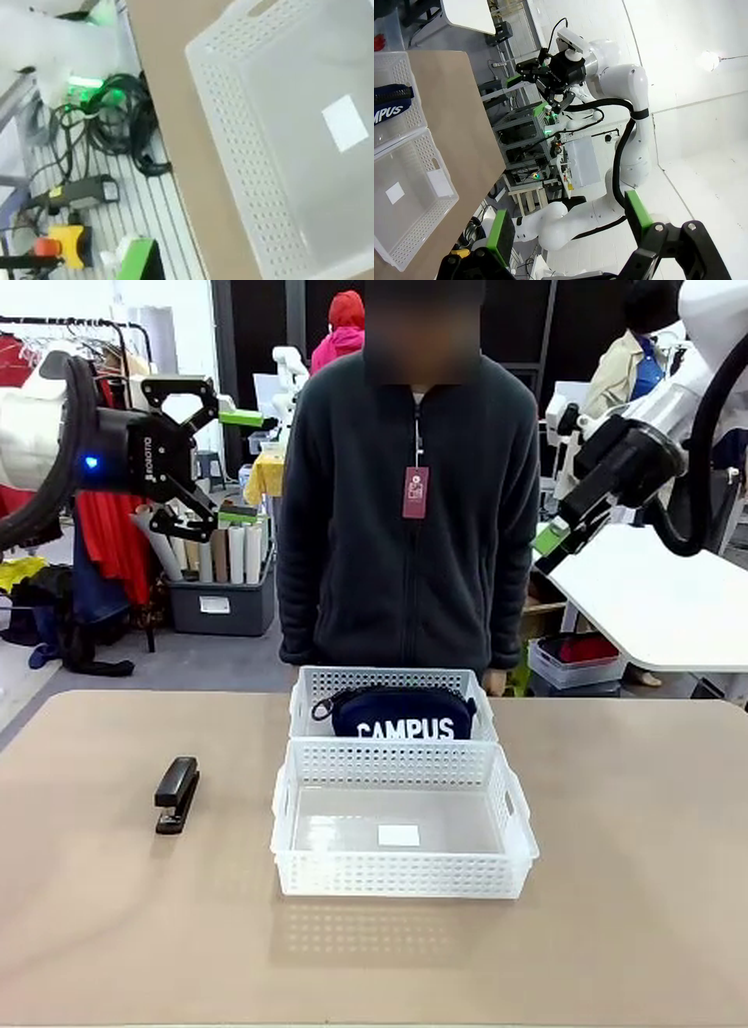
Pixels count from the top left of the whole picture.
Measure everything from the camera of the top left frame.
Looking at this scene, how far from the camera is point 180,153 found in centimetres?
65.7

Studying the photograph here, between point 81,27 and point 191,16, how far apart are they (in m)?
0.352

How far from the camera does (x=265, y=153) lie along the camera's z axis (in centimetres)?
55.5

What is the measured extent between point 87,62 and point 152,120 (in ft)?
0.568

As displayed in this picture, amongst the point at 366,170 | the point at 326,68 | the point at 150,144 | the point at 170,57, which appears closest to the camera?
the point at 366,170

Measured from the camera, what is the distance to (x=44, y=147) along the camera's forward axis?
111.2 centimetres

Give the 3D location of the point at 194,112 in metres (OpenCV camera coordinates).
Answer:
(0.009, -0.034, 0.647)

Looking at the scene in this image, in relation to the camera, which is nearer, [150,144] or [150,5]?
[150,5]

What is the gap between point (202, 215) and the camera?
2.040 ft

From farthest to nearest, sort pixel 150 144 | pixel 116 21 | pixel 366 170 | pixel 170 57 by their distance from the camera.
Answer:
pixel 116 21
pixel 150 144
pixel 170 57
pixel 366 170

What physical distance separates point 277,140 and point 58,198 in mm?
572

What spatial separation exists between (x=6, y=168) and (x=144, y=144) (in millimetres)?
500

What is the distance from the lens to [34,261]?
90.4cm

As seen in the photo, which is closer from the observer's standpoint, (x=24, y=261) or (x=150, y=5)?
(x=150, y=5)

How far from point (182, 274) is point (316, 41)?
1.494 ft

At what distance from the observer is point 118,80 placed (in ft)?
3.033

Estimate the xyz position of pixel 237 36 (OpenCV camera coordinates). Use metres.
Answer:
(0.054, -0.114, 0.555)

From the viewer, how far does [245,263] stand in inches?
22.43

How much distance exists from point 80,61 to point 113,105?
0.333 feet

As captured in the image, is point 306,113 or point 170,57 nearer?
point 306,113

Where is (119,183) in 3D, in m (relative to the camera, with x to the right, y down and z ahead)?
(-0.125, 0.080, 0.944)

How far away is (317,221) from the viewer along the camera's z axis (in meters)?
0.509

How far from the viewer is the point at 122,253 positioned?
85.9cm
